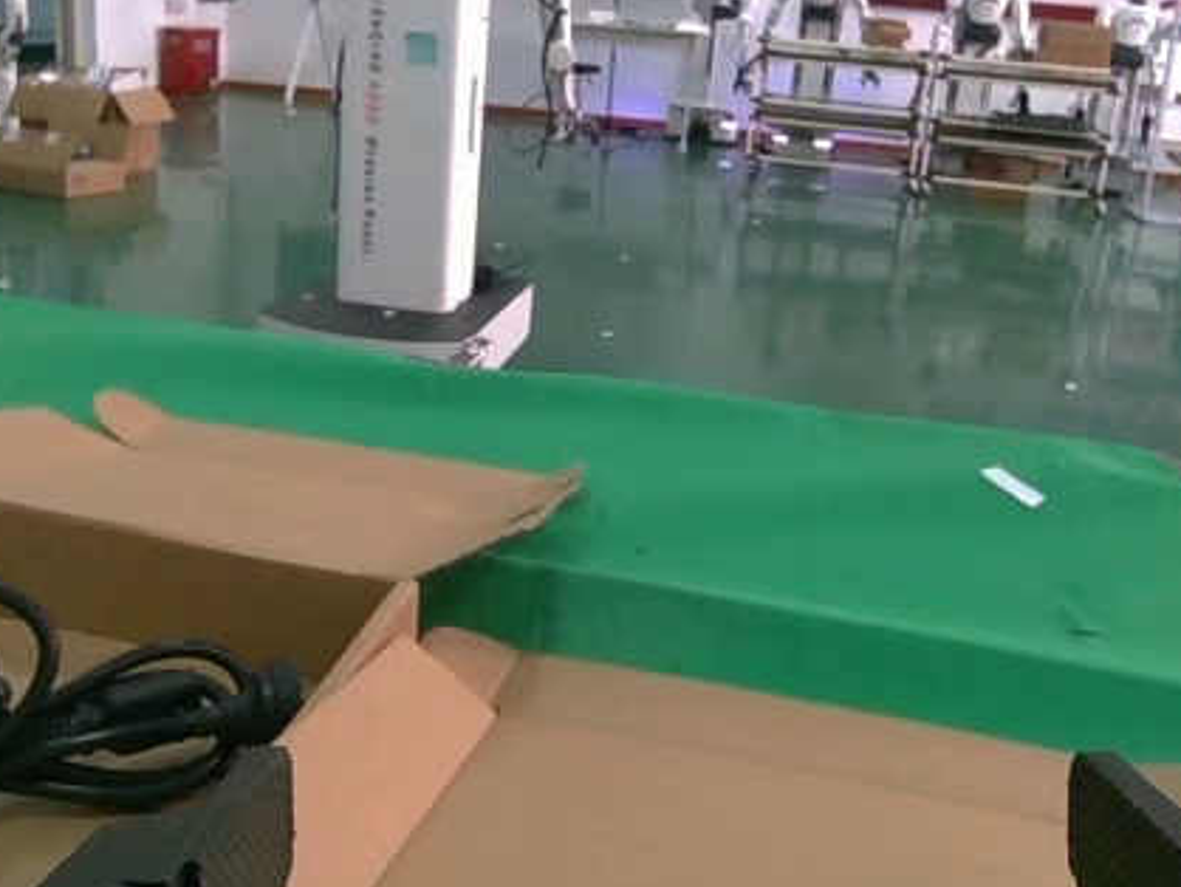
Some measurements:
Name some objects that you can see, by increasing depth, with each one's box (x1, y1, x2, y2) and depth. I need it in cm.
- brown cardboard carton: [1034, 20, 1113, 71], 588.8 cm
- brown cardboard carton: [862, 14, 913, 48], 626.9 cm
- red box: [158, 25, 220, 96], 659.6 cm

